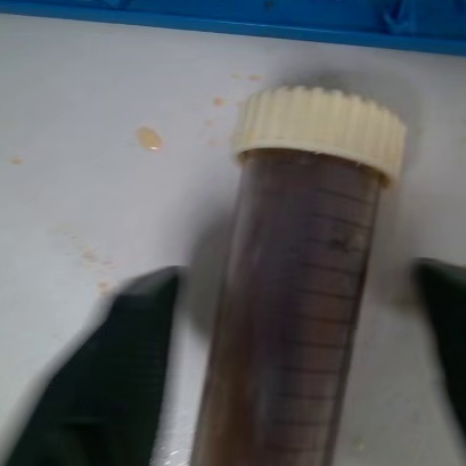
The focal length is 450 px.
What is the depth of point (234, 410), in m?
0.087
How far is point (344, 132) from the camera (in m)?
0.088
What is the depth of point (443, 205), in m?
0.108
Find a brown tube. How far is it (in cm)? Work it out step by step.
Pixel: (291, 328)
Edge pixels: (219, 295), (359, 314)
Size in the image = √((359 - 219)² + (314 - 295)²) = 141 px
Actual size ≈ 2.8 cm
Depth = focal length · actual size / size in the image = 450 · 2.8 / 141 = 8.9 cm
